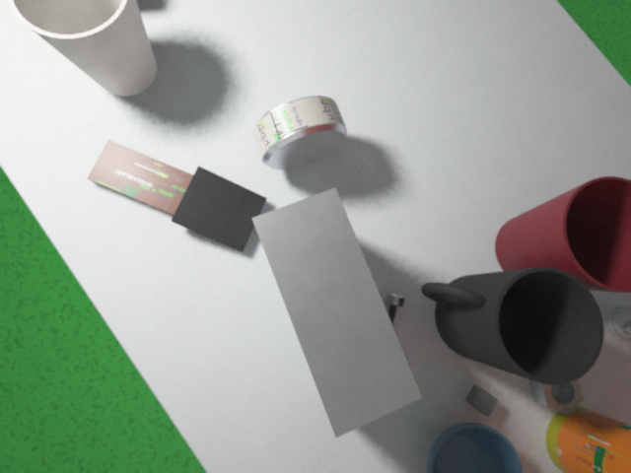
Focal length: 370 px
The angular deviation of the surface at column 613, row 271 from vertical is 4°.
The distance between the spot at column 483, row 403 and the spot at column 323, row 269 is 8.8 in.
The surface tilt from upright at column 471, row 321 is 0°.
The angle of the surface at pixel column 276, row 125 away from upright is 56°.
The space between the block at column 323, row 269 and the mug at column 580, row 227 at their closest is 5.9 in.
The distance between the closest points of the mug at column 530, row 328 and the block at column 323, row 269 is 2.1 in.
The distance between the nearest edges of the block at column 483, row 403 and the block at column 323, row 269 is 3.6 in.
